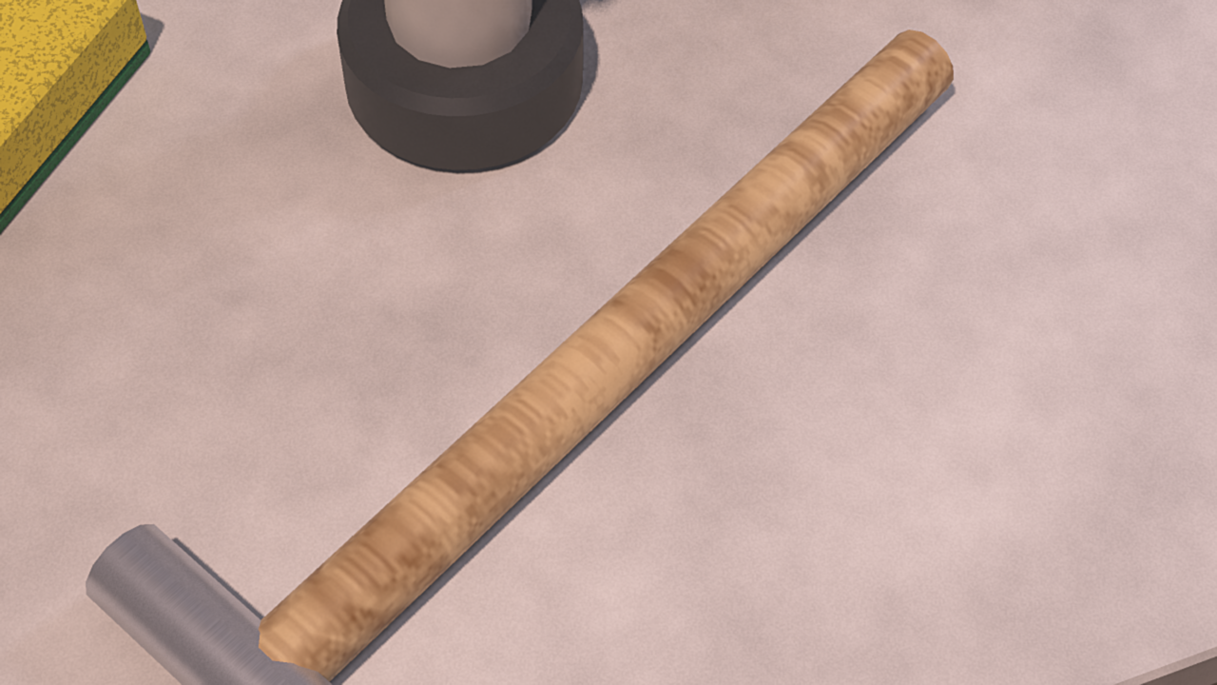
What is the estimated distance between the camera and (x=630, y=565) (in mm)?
529

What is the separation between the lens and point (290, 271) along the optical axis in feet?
1.916

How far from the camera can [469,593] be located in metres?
0.523

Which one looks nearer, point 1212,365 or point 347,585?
point 347,585

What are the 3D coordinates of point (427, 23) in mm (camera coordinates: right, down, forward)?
(-57, -100, 572)

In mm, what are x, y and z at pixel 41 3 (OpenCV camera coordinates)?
(-186, -111, 602)

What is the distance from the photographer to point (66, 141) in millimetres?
605

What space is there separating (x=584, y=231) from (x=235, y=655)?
7.33 inches

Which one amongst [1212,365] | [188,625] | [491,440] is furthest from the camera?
[1212,365]

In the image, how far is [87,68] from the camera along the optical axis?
60.0 cm

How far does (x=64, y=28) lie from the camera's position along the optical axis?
23.45 inches

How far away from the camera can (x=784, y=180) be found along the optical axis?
0.575 m

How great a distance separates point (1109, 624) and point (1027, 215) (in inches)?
5.75

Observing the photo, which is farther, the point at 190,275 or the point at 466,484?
the point at 190,275

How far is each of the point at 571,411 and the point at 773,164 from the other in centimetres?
11.0

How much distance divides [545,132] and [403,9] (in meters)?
0.064

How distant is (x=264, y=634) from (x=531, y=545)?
0.084 m

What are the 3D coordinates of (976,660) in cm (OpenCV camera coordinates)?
(10.3, 8.9, 51.4)

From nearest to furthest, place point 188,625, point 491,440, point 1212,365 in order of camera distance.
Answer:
point 188,625, point 491,440, point 1212,365

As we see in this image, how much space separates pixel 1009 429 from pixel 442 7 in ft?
0.709

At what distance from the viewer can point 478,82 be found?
1.913 ft

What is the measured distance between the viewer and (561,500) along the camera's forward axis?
0.540 metres
